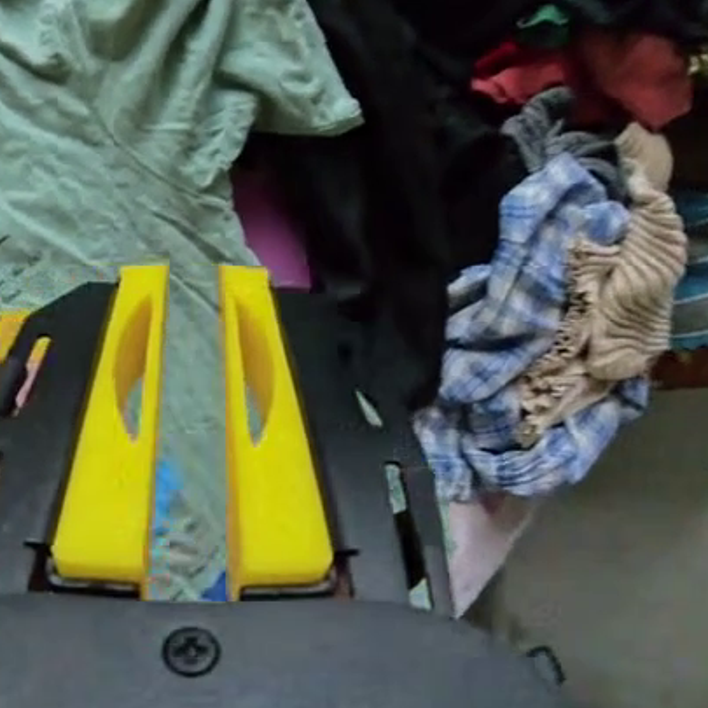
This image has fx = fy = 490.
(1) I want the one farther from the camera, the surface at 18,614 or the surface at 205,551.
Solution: the surface at 205,551
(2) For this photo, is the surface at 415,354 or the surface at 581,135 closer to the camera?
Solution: the surface at 415,354
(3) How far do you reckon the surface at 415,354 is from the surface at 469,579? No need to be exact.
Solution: approximately 34 centimeters
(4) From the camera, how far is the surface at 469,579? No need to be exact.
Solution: approximately 65 centimeters
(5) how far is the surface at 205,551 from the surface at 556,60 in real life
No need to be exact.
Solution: approximately 74 centimeters
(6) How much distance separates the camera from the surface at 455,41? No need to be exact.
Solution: approximately 59 centimeters
